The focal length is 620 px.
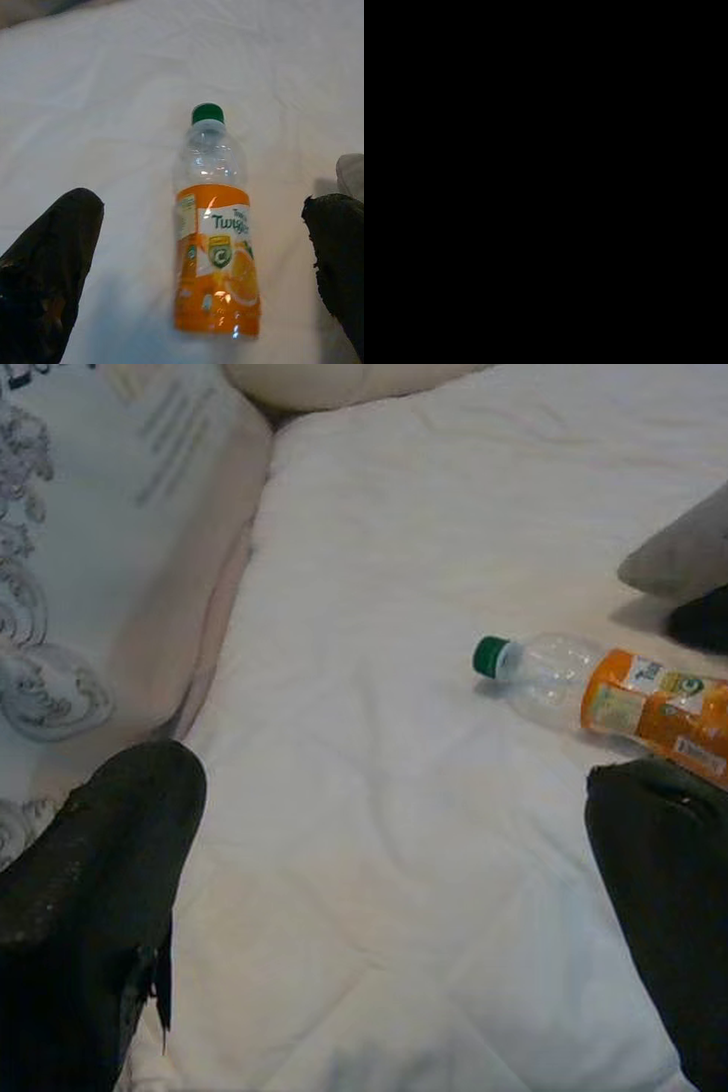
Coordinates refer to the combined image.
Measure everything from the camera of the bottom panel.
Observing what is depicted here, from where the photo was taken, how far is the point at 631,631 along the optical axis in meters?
0.475

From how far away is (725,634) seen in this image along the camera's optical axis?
1.397 feet

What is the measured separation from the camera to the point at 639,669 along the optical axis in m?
0.375

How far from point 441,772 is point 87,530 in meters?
0.340

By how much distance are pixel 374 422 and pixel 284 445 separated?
14.4 centimetres

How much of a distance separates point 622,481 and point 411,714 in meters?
0.394

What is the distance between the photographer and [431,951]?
34.0cm

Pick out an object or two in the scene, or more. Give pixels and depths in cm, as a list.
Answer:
- bottle (627, 705): 37.1 cm

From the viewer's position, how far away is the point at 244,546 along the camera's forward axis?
735 mm

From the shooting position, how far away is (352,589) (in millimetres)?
616

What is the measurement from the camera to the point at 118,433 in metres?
0.580

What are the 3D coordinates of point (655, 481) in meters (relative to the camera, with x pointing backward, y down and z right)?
(-0.642, -0.251, 0.297)

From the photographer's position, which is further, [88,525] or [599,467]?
[599,467]

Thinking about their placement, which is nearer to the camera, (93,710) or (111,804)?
(111,804)

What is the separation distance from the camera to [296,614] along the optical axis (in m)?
0.603

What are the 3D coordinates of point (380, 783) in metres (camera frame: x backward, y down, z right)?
(-0.423, 0.037, 0.010)

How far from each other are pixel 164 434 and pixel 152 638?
0.281 meters
